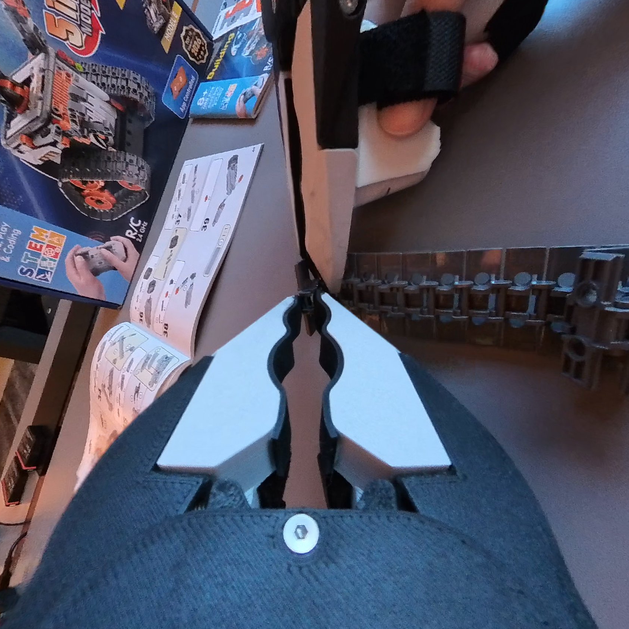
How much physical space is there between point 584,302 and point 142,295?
0.324 m

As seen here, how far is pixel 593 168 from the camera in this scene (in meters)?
0.118

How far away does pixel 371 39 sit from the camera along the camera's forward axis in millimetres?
106

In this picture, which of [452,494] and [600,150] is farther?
[600,150]

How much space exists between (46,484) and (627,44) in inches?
23.28

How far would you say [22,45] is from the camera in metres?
0.237

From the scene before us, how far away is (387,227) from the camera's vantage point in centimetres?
16.4

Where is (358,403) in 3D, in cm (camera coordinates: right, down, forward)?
(1.2, 2.4, 7.8)

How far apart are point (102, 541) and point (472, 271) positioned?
0.129 metres

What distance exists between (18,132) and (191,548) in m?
0.349

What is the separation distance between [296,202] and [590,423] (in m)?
0.146

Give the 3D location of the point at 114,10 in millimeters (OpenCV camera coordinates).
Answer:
(-177, -268, 272)

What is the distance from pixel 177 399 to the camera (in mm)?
79

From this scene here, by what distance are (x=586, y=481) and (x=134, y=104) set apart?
424mm

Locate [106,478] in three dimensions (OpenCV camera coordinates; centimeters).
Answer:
(-4.3, 3.4, 6.1)

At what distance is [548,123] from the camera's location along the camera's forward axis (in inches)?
5.16

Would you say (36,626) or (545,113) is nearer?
(36,626)

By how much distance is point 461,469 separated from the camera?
63 millimetres

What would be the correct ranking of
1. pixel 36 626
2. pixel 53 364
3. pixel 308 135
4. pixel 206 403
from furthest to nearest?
pixel 53 364 > pixel 308 135 > pixel 206 403 > pixel 36 626

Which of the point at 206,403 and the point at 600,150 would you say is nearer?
the point at 206,403

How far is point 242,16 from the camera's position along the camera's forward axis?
0.315 meters

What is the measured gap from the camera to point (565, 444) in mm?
103

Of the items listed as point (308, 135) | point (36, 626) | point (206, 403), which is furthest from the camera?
point (308, 135)
